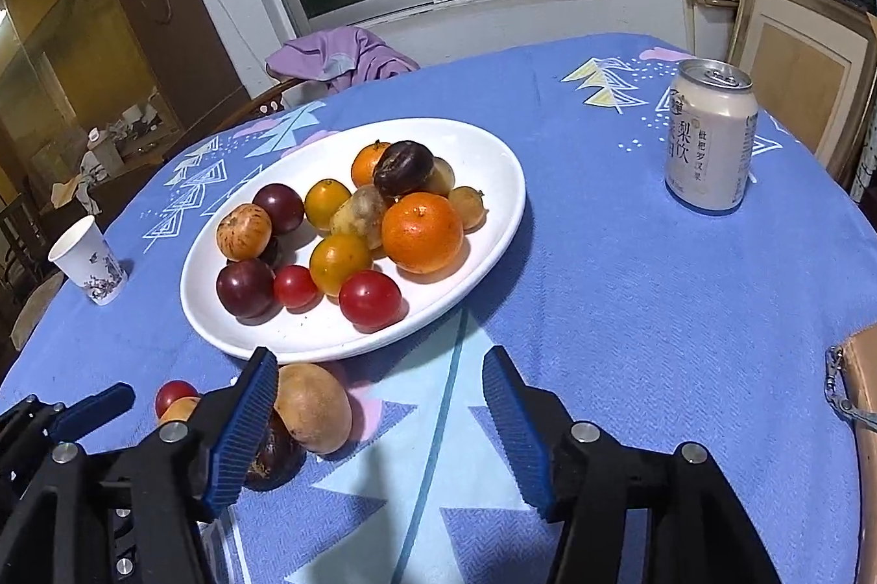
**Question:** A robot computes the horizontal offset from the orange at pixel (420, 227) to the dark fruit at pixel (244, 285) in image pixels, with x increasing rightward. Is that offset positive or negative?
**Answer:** Negative.

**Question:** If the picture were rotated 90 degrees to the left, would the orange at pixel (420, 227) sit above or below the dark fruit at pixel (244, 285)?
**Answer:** Above.

